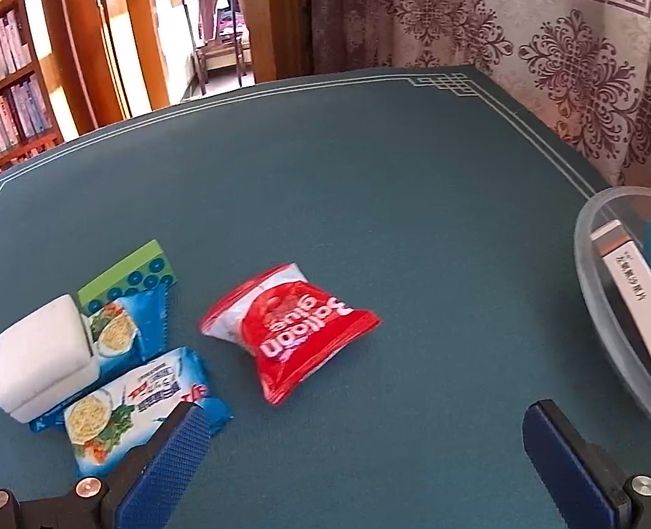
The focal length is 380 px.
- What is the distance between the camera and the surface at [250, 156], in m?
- It's about 0.328 m away.
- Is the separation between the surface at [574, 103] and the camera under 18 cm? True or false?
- false
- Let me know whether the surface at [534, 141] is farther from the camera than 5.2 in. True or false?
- true
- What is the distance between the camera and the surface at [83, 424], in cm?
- It's 15.0 cm away.
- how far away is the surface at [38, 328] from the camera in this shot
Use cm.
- Roughly 15.3 cm.
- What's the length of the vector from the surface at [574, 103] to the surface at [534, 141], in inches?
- Roughly 5.8 in in a straight line.
